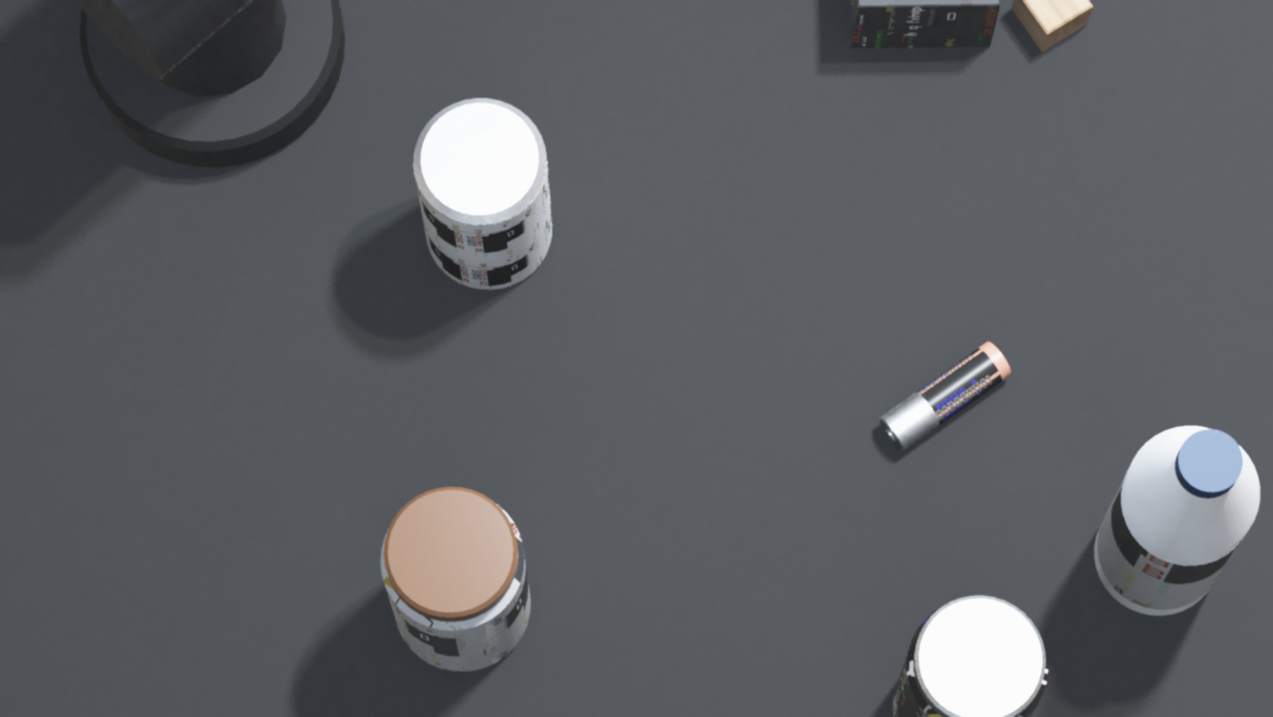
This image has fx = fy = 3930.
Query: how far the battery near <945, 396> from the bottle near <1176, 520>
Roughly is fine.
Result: Approx. 0.2 meters.
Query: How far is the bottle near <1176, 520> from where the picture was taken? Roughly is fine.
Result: Approx. 1.9 meters.
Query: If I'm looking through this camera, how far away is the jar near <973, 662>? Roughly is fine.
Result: Approx. 1.9 meters.
